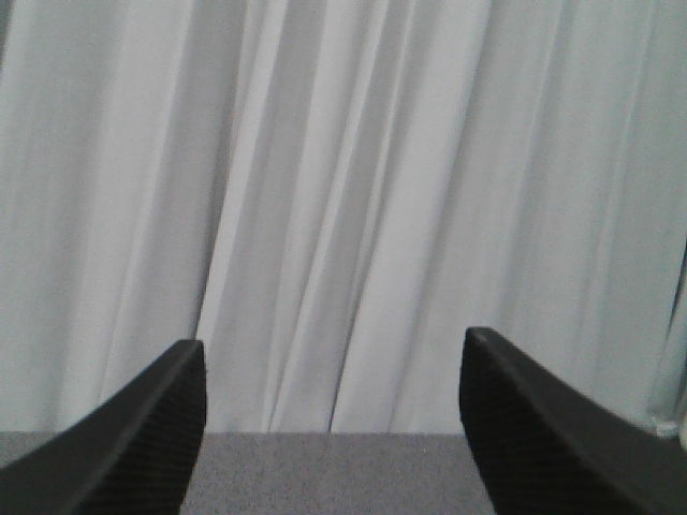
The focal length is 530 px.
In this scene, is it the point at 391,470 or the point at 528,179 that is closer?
the point at 391,470

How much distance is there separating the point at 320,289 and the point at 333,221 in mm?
100

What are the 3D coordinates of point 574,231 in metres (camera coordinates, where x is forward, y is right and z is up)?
(0.903, 0.413, 0.008)

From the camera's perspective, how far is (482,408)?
4.18 inches

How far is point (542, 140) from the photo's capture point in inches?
33.60

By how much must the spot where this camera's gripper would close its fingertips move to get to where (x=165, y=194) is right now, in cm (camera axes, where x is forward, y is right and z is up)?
(57.1, -20.9, 8.3)

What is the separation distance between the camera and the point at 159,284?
703mm

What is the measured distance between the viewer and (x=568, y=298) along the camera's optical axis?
0.922m

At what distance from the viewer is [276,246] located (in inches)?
29.99

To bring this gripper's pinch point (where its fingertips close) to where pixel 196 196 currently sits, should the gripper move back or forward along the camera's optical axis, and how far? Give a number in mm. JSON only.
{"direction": "forward", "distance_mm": 594}

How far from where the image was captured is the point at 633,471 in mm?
67

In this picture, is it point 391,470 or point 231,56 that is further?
point 391,470

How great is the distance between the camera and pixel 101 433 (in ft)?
0.261

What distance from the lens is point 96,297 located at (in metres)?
0.705

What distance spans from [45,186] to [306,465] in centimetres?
50.4

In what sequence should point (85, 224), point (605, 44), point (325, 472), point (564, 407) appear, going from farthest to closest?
point (605, 44)
point (325, 472)
point (85, 224)
point (564, 407)

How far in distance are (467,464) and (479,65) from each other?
0.605 m

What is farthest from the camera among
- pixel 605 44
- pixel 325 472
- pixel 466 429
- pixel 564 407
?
pixel 605 44

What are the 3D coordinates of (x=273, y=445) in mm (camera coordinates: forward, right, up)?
(789, -81, -307)

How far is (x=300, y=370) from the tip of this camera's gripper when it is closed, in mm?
690

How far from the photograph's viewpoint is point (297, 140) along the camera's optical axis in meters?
0.752

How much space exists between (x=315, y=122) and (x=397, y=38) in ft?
0.534

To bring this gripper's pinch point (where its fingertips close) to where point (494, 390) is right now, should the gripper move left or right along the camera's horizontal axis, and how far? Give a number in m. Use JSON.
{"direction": "right", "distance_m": 0.030}

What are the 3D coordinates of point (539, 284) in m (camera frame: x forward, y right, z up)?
(0.917, 0.359, -0.084)

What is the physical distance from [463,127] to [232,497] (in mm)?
597

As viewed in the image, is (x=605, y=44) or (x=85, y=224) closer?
(x=85, y=224)

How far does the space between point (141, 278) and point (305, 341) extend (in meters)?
0.246
